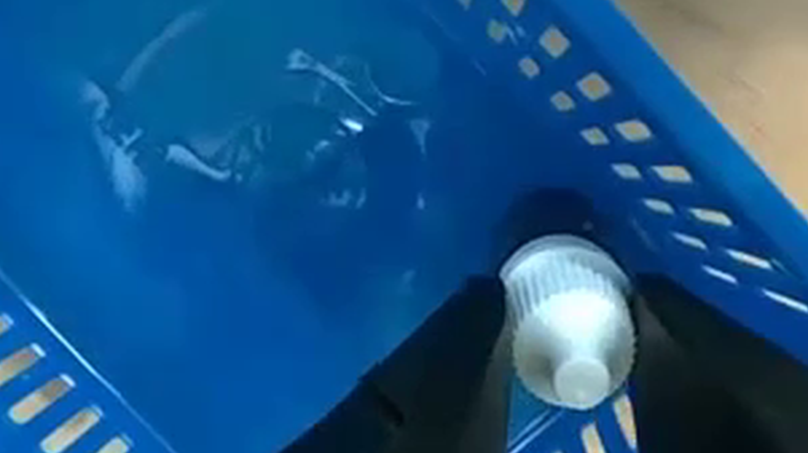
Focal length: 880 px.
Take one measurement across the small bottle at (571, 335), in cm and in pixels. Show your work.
Real size ≈ 2.2 cm
Edges: (557, 237), (583, 409)
Size in pixels = √((583 - 557)² + (409 - 237)²) = 174 px
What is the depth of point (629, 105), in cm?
9.4
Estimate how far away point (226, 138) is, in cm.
14.5
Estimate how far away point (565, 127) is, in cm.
13.7
